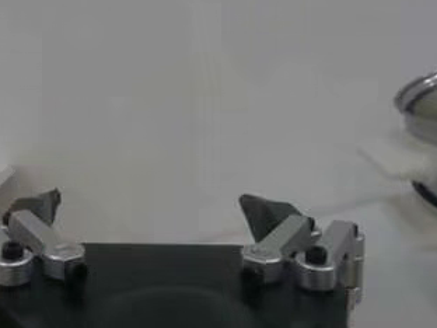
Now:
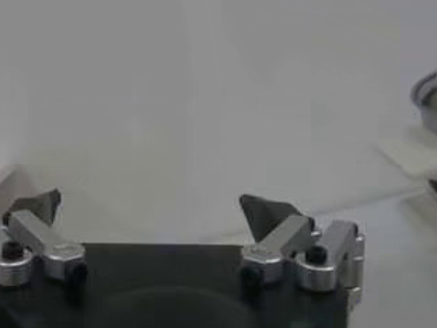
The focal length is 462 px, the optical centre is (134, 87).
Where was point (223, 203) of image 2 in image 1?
[219, 206]
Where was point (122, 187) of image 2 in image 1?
[120, 190]
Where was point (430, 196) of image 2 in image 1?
[412, 197]
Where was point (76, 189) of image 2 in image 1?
[75, 190]
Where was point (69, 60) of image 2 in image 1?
[68, 66]
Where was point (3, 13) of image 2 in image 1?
[4, 20]
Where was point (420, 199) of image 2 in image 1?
[403, 200]
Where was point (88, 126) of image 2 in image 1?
[87, 130]
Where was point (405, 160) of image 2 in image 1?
[387, 162]
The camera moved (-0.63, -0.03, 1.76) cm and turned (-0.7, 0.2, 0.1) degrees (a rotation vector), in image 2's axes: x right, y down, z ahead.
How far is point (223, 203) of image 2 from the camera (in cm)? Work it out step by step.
In image 1: (219, 206)
Lens distortion: small
Without the rotation = (219, 206) rotated by (0.7, -0.2, -0.1) degrees = (217, 200)
Parallax in x = 217 - 223 = -6 px, too small to triangulate
Depth by eye ≈ 70.7 cm
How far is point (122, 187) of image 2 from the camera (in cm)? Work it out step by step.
In image 1: (120, 190)
Lens distortion: small
Without the rotation = (120, 190) rotated by (0.7, -0.2, -0.1) degrees = (119, 184)
Parallax in x = 119 - 122 = -3 px, too small to triangulate
Depth by eye ≈ 72.4 cm
